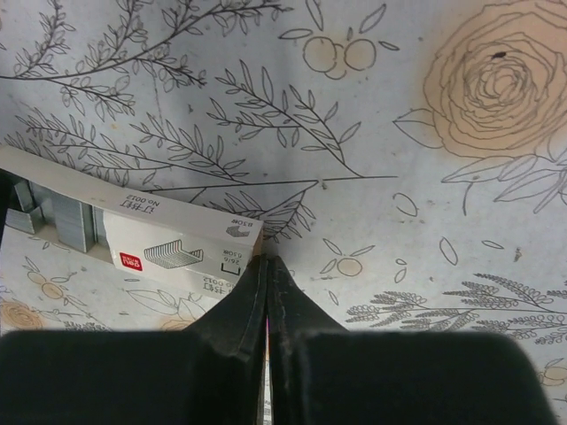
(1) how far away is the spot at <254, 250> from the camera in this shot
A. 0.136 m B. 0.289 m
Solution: A.
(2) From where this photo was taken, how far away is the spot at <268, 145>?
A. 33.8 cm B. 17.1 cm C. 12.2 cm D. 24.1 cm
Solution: C.
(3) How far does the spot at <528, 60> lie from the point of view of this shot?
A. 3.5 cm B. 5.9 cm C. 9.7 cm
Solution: C.
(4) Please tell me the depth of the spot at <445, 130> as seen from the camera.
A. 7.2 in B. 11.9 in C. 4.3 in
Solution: C.
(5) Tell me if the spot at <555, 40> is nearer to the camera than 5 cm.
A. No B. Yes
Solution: A.
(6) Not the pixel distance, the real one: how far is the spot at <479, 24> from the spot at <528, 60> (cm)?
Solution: 1.6 cm
